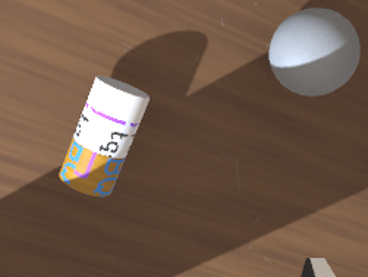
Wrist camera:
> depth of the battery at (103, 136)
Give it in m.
0.220 meters
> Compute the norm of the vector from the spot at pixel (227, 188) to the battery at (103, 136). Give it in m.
0.082 meters
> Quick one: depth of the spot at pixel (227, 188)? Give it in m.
0.271 meters
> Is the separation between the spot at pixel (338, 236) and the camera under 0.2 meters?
no
